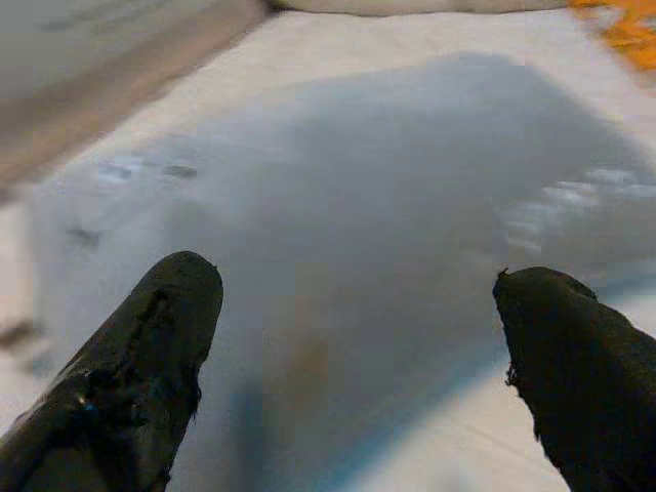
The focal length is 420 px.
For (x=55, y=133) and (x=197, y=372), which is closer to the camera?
(x=197, y=372)

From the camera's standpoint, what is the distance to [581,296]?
0.266ft

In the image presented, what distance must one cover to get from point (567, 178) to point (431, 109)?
0.096m

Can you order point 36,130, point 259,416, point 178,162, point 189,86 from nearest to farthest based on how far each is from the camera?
point 259,416 < point 178,162 < point 36,130 < point 189,86

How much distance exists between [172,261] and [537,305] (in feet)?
0.258

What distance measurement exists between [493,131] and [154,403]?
25.3 centimetres

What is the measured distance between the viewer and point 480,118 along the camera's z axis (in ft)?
0.869

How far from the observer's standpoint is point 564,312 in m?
0.078

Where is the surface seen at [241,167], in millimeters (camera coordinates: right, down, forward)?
(-45, -40, 218)

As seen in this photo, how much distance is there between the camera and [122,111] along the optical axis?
24.28 inches

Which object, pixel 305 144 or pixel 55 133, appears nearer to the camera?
pixel 305 144

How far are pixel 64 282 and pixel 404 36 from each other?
0.787m

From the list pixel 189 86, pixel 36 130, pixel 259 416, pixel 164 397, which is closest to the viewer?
pixel 164 397

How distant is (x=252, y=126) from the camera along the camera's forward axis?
9.54 inches

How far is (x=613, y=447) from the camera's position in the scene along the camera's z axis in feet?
0.205

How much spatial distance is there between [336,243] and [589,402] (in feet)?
0.443

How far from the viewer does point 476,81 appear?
0.984 feet

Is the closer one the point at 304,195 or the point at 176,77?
the point at 304,195

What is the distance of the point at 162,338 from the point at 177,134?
0.655 ft

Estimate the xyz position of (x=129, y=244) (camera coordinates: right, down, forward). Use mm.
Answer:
(-97, 1, 204)

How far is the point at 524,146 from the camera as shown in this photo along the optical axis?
261 millimetres

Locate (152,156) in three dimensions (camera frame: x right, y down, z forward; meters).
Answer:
(-0.098, -0.049, 0.233)

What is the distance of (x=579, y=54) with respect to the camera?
2.283ft
